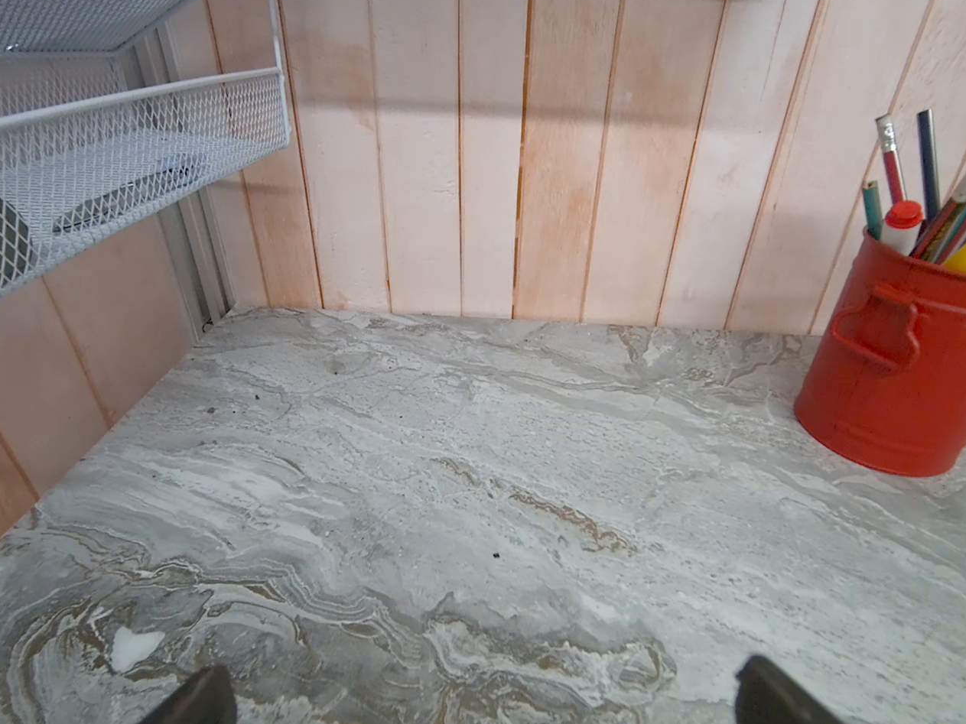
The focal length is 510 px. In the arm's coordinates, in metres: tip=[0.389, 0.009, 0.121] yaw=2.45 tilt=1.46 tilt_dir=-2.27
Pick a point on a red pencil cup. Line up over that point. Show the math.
Red pencil cup: pixel (914, 366)
Where the gripper would land: below the picture
Error right in the picture ≈ 0.231 m
Error up in the picture ≈ 0.182 m
Picture right, in the arm's axes = (cos(yaw), sin(yaw)) = (cos(2.45), sin(2.45)) = (-0.770, 0.638)
Picture up, in the arm's axes = (-sin(yaw), cos(yaw)) = (-0.638, -0.770)
Move = error right × picture right + error up × picture up = 0.231 × (-0.770, 0.638) + 0.182 × (-0.638, -0.770) = (-0.294, 0.007) m
Goal = tip + move = (0.389, 0.009) + (-0.294, 0.007) = (0.095, 0.016) m
Length of the move = √((-0.294)² + 0.007²) = 0.294 m
Already lined up (within 0.02 m)? 0.294 ≥ 0.02, so no
